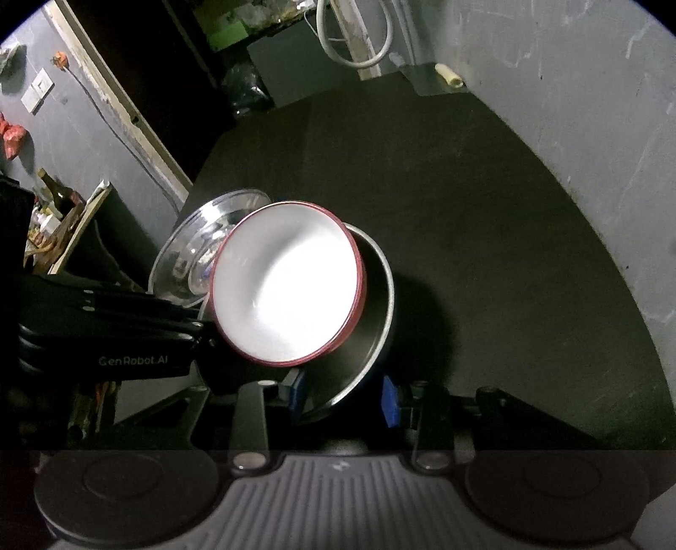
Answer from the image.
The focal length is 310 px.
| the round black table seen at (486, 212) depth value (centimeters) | 24.2 |
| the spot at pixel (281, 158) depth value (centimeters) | 41.8 |
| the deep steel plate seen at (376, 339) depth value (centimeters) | 14.3 |
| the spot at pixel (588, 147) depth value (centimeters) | 17.2 |
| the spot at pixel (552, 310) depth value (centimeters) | 17.8 |
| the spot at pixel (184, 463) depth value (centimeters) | 5.1 |
